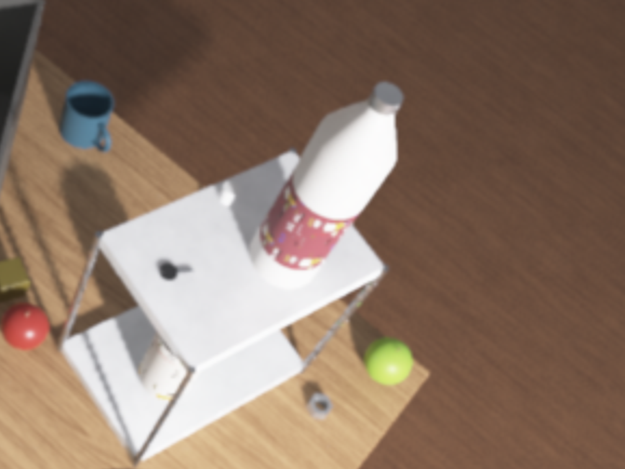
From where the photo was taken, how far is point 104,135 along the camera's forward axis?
5.298 ft

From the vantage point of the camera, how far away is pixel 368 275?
4.380 ft

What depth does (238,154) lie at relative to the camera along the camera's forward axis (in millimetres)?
2962

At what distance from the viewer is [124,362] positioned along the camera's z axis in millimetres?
1463

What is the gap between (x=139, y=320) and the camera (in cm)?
150.8

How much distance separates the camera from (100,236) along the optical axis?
1222mm

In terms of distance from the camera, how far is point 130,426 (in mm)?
1412
